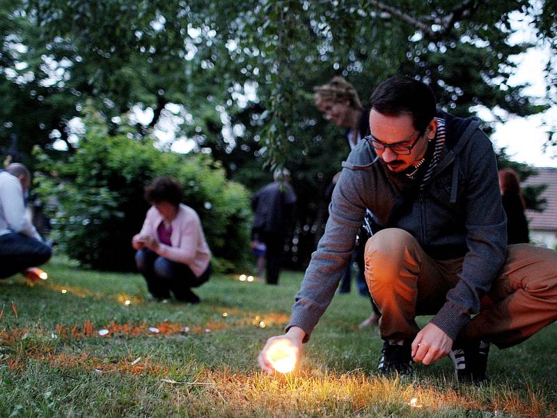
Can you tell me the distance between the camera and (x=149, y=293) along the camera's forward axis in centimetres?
565

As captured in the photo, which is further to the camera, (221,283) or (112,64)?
(221,283)

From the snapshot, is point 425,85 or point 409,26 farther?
point 409,26

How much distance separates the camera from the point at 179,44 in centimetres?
521

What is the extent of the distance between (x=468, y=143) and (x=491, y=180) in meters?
0.20

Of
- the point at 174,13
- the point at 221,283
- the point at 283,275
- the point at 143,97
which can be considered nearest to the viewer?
the point at 174,13

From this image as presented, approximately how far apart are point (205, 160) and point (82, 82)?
11.5 metres

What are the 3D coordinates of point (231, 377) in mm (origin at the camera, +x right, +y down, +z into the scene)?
(-212, 762, 2395)

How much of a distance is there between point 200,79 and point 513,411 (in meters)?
4.23

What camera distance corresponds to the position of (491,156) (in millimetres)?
2521

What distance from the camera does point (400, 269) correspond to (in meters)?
2.51

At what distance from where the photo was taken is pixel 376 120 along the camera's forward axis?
7.72 ft

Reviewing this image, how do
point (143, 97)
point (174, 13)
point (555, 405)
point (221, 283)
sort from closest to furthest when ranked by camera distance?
point (555, 405) < point (174, 13) < point (221, 283) < point (143, 97)

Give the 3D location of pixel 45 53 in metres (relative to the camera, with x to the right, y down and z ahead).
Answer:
(-7.09, -4.74, 16.14)

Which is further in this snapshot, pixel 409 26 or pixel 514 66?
pixel 409 26

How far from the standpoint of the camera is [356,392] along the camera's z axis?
221 centimetres

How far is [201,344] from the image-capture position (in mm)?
3193

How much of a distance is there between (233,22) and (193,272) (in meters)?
2.41

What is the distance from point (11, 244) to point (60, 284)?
3.94 ft

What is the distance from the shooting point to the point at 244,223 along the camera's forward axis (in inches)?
482

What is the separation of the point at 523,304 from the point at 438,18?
3.09m

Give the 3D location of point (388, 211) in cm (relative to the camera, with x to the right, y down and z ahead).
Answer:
(56, 1, 272)

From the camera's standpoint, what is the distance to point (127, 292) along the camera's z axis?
5809mm
